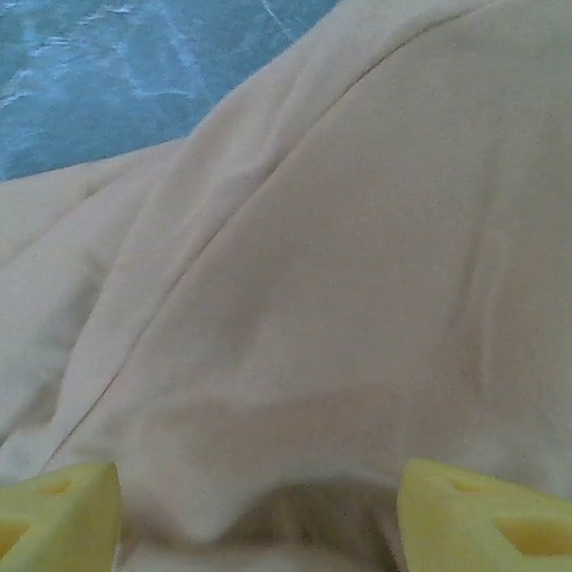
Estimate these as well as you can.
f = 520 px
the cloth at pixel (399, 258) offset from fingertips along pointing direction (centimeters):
4.4
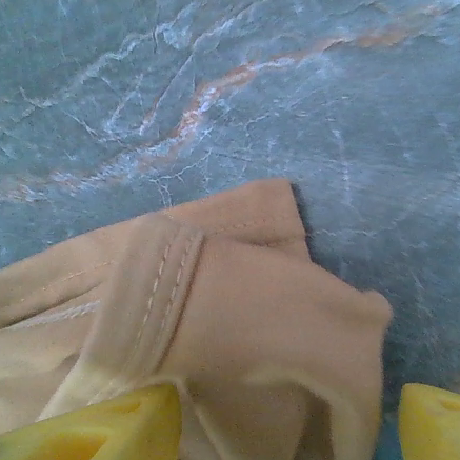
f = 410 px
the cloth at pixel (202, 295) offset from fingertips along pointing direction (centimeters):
1.4
